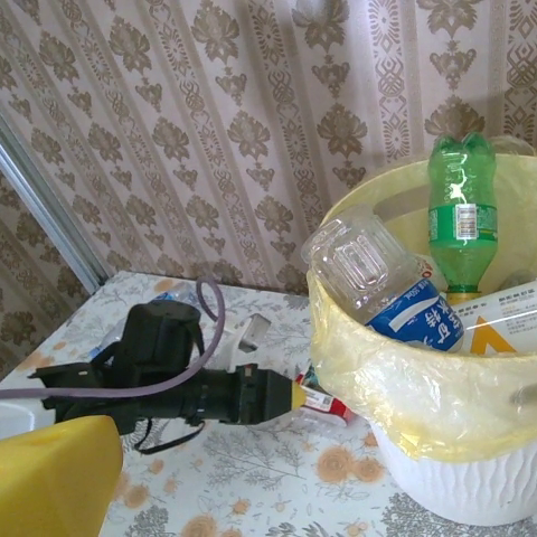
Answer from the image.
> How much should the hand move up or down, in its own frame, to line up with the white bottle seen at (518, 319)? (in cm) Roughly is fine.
down: 10 centimeters
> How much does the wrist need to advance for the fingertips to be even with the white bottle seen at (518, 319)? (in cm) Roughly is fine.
20 centimeters
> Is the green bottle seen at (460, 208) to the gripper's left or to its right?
right
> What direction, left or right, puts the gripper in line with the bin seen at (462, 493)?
right
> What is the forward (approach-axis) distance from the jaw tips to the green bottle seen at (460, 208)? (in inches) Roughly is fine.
12 inches
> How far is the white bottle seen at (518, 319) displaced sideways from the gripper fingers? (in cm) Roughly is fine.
right: 14 centimeters
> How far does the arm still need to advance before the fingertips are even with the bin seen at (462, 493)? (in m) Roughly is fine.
0.20 meters
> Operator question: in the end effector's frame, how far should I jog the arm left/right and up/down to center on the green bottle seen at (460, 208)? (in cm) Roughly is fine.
right: 11 centimeters, down: 4 centimeters
